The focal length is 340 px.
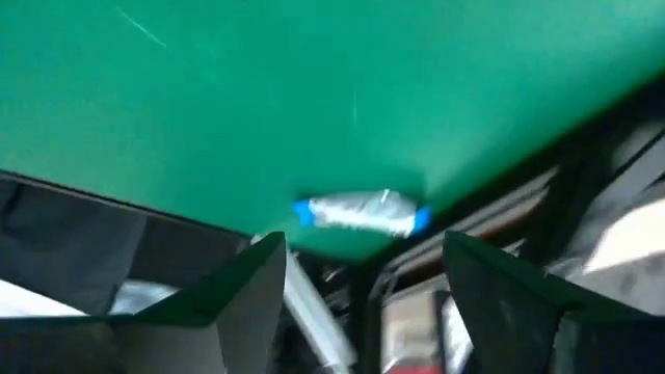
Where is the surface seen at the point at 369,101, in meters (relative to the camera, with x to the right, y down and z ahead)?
(0.016, -0.044, 0.173)

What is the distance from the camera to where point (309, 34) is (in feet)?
0.482

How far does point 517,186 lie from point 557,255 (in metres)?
0.047

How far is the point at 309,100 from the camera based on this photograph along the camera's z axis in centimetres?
17.7

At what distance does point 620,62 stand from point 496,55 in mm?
51

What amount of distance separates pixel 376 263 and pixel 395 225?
0.083m

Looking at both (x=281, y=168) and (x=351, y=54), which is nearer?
(x=351, y=54)

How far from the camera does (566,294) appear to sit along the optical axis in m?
0.065

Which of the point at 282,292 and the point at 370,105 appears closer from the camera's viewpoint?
the point at 282,292

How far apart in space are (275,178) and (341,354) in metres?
0.179

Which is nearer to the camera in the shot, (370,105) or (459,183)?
(370,105)

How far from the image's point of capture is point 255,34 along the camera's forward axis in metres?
0.150

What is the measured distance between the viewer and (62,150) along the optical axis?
23.8cm

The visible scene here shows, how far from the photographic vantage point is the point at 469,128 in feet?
0.592

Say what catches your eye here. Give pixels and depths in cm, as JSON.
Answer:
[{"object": "blue-ended candy", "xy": [362, 212], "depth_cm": 24.0}]

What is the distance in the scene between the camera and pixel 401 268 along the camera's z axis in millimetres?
305

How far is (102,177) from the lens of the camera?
261 millimetres

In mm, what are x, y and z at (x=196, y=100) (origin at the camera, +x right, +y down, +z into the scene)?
(-78, -48, 185)
